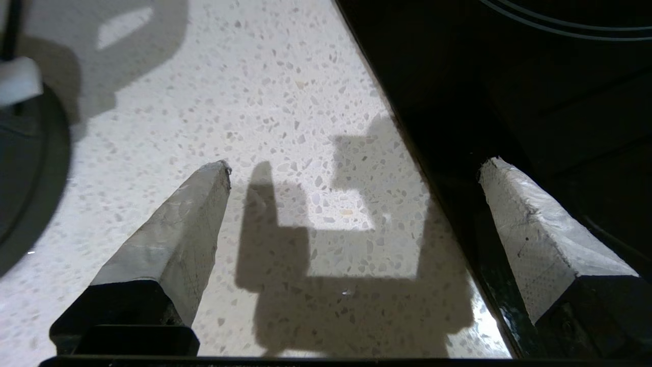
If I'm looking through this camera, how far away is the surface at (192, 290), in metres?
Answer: 0.093 metres from the camera.
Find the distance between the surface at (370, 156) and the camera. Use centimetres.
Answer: It's 16.4 centimetres away.
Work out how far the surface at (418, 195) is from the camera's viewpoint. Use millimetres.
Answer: About 156 millimetres from the camera.
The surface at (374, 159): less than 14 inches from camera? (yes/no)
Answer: yes
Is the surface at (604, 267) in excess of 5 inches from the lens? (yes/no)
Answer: no
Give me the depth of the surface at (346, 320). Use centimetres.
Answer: Roughly 14.5 centimetres from the viewpoint.
